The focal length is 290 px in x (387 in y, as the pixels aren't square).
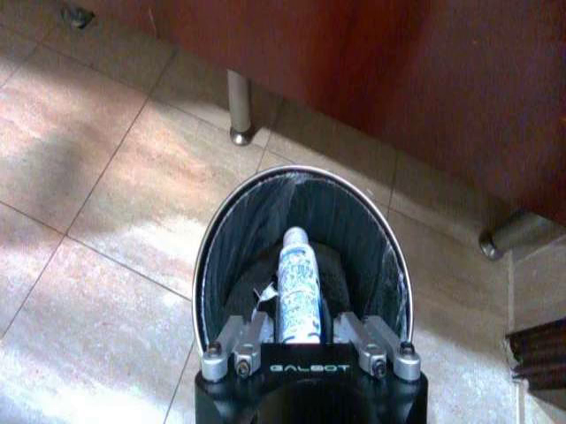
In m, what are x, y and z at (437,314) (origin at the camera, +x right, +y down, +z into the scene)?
(0.302, 0.144, 0.565)

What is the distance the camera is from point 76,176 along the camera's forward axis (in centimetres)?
57.2

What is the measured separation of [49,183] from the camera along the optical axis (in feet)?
1.839

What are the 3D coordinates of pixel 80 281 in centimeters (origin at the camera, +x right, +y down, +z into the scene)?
(-36.4, 8.6, 50.9)

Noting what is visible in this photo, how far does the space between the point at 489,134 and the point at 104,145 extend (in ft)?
2.261

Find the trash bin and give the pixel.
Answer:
(213, 265)

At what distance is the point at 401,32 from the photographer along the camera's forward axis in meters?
0.337

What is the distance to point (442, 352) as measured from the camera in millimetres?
540

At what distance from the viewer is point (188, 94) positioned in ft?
2.196

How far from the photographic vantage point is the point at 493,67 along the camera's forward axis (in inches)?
12.79

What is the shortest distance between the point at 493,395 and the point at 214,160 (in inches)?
25.29

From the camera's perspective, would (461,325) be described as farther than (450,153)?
Yes

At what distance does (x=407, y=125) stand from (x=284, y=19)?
0.679ft

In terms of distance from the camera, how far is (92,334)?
19.07 inches

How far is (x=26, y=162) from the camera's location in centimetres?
56.9

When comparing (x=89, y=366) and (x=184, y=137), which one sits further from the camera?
(x=184, y=137)

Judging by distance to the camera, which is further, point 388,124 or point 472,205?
point 472,205

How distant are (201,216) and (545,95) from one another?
53.9 cm

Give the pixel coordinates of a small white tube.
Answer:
(300, 288)
